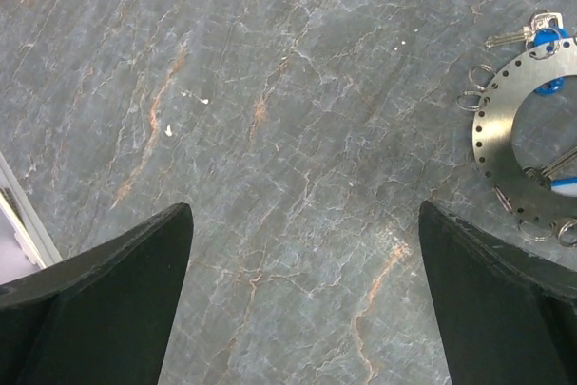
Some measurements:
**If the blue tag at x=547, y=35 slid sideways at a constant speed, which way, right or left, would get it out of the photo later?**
left

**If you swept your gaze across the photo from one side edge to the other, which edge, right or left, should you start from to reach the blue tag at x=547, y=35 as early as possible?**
right

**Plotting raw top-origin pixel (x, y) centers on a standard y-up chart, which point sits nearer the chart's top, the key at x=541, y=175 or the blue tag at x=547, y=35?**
the key

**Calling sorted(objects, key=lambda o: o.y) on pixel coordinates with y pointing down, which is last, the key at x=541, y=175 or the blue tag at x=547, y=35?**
the key

